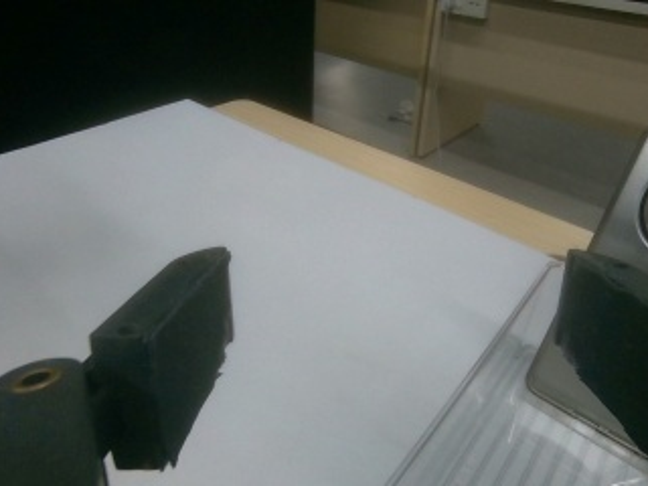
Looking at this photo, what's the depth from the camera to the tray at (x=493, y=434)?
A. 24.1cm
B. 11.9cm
A.
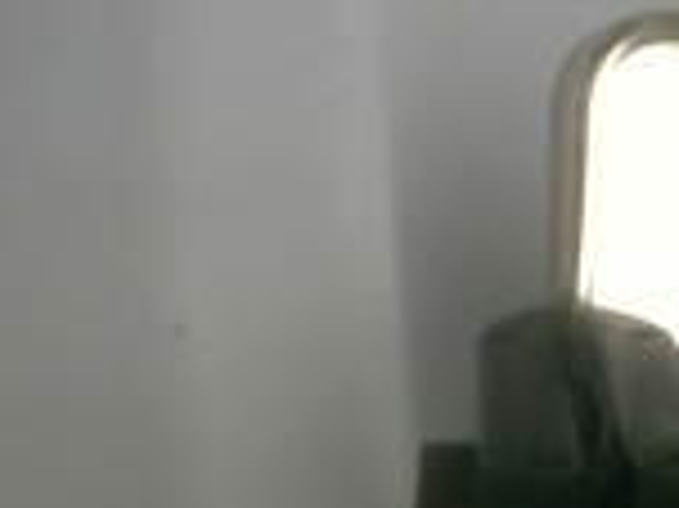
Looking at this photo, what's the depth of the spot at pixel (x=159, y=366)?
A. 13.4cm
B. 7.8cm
A.
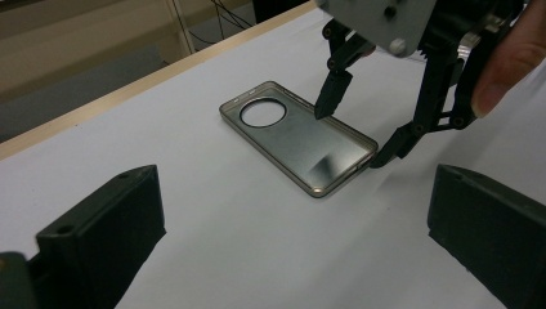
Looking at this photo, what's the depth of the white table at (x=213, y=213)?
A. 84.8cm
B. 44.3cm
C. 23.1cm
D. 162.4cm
C.
